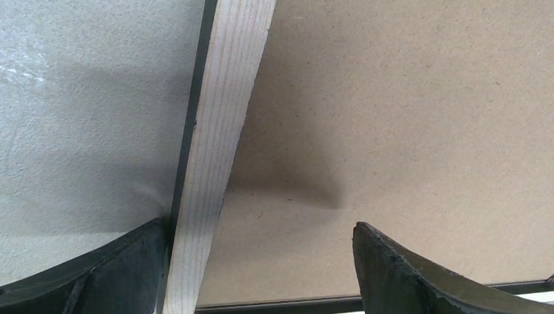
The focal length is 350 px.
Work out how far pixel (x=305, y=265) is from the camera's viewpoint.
180 mm

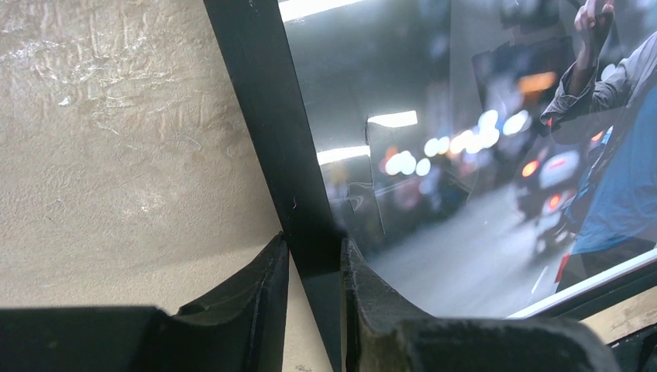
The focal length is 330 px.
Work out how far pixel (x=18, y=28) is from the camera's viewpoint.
95 mm

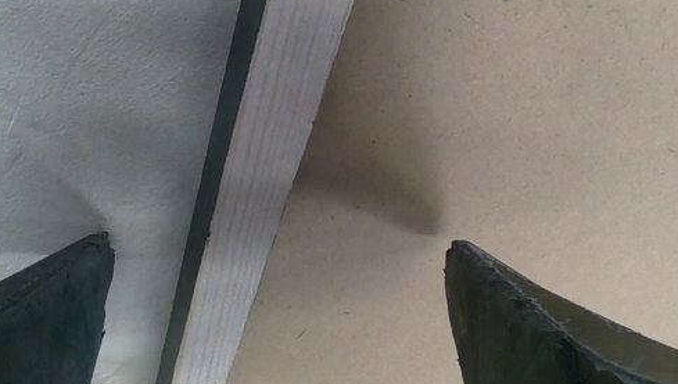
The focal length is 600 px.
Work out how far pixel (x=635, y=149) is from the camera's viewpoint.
175 mm

